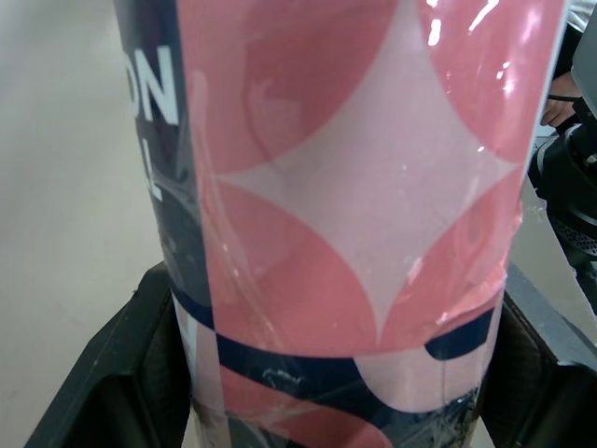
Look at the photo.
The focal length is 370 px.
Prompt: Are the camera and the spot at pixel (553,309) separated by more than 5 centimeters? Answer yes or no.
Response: yes

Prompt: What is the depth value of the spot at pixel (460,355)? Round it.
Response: 6 centimeters

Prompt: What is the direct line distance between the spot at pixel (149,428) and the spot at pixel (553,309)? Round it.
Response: 7 centimeters

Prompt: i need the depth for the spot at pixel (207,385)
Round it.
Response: 6 centimeters

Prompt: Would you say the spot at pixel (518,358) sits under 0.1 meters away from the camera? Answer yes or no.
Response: yes

